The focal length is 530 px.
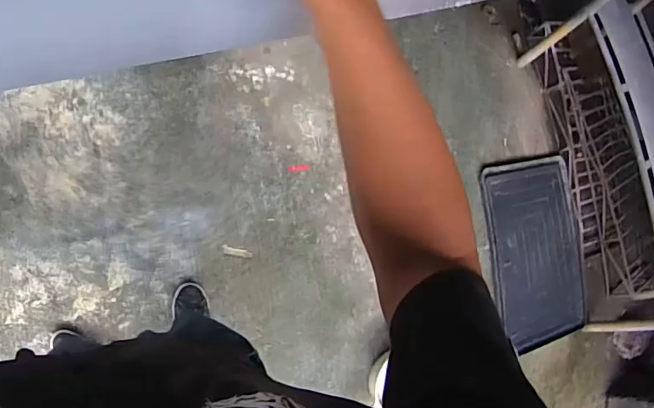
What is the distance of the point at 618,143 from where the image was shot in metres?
2.218

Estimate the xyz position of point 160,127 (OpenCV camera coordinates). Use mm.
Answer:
(-510, -236, 1552)

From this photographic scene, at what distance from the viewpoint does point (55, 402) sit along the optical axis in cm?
30.6

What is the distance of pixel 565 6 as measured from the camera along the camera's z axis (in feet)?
6.663

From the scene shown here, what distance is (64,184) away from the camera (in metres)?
1.406

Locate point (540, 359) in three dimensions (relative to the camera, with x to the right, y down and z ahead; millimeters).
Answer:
(897, 632, 1948)

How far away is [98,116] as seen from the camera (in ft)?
4.924

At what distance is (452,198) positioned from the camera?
0.391 metres

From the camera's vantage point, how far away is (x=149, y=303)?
1.468 m

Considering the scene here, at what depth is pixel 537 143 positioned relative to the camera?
2.108m

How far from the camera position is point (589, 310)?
2089 millimetres

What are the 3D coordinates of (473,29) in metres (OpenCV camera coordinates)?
(0.654, -0.685, 2.085)
